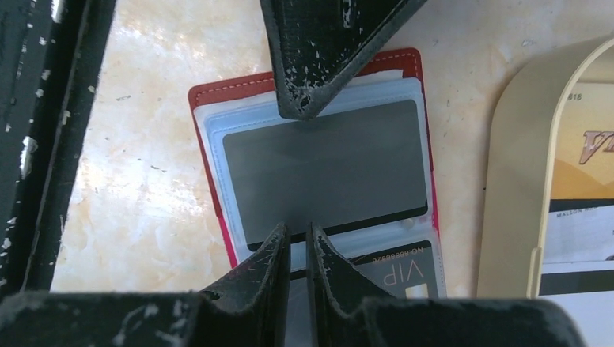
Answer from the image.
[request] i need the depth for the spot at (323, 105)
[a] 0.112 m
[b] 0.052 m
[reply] a
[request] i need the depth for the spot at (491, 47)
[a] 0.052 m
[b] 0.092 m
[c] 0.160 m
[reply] c
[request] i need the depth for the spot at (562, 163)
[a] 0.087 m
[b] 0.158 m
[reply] b
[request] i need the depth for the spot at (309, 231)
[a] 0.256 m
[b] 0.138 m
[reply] b
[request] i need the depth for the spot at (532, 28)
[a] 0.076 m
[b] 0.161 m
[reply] b
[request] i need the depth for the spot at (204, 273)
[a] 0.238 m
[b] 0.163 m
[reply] b
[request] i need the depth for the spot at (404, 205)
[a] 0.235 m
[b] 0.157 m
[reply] b
